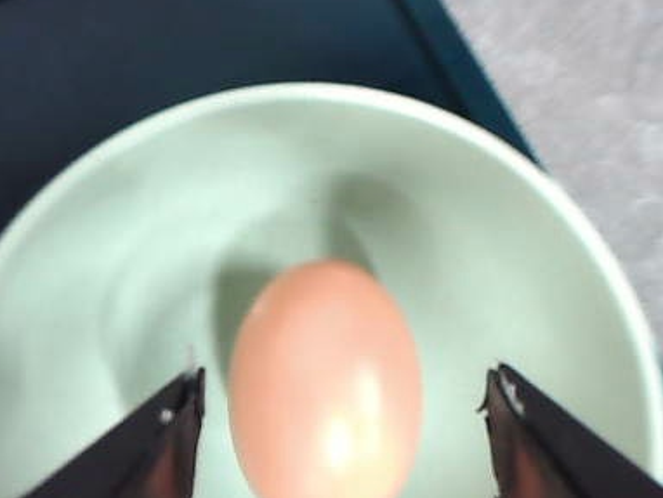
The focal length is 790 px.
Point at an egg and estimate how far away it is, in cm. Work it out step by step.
Location: (325, 412)
Endpoints: (229, 399), (420, 399)
Span in pixels = 420 - 229 = 191 px
Actual span: about 4.0 cm
Distance = focal length * actual span / span in pixels = 790 * 4.0 / 191 = 16.5 cm
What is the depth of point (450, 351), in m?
0.200
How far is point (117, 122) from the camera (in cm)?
21.2
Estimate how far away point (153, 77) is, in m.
0.215
